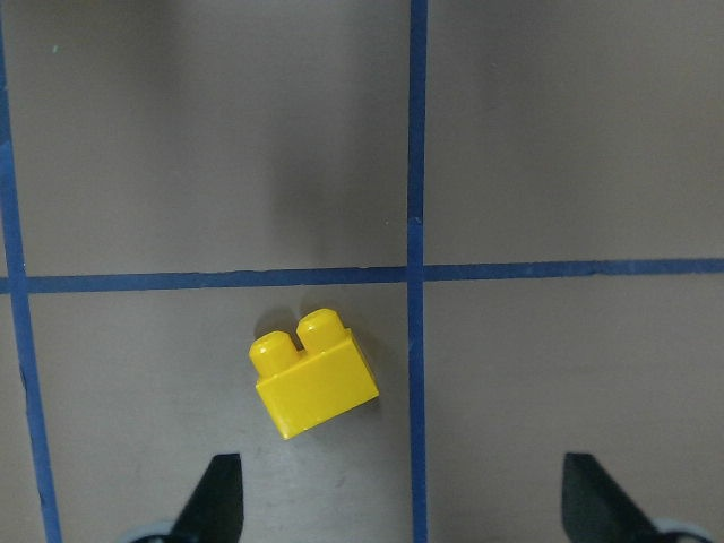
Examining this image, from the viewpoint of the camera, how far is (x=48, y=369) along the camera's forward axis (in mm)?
322

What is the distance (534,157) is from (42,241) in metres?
0.30

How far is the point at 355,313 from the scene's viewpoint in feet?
1.09

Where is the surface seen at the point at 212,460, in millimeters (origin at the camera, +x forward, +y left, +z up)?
(338, 99, -121)

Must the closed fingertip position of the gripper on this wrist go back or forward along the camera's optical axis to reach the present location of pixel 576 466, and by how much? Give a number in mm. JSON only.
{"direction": "back", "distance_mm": 24}

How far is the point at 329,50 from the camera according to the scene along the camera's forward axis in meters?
0.30

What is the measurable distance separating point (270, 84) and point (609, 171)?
0.21 meters

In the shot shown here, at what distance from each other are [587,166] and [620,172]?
2.2 centimetres

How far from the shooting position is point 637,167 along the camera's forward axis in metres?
0.33

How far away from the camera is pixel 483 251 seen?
33.1 centimetres

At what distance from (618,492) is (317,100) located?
257 mm

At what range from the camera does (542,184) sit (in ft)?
1.07

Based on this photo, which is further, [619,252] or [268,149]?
[619,252]

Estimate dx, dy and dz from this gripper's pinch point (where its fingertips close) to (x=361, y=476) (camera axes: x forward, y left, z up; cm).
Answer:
(18.8, 1.5, -7.7)

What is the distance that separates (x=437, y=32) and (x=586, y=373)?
237 mm

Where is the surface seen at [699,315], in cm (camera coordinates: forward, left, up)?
(34.9, -22.3, -2.8)

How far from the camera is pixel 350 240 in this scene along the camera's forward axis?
0.32 metres

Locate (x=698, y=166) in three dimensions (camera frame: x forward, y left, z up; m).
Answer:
(0.333, -0.213, 0.068)

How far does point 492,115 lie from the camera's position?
12.54 inches

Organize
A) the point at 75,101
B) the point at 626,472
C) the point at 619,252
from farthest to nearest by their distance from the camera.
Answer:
the point at 626,472 > the point at 619,252 > the point at 75,101

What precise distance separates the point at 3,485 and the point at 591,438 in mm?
384

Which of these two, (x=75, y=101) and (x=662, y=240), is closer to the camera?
(x=75, y=101)

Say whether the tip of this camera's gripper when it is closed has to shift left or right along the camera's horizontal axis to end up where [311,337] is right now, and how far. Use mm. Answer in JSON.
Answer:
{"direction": "left", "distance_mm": 44}

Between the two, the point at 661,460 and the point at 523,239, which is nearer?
the point at 523,239

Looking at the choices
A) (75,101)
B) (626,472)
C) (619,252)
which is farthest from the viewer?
(626,472)

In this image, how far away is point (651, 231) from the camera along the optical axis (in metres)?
0.34

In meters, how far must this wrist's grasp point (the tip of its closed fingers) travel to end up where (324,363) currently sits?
0.15
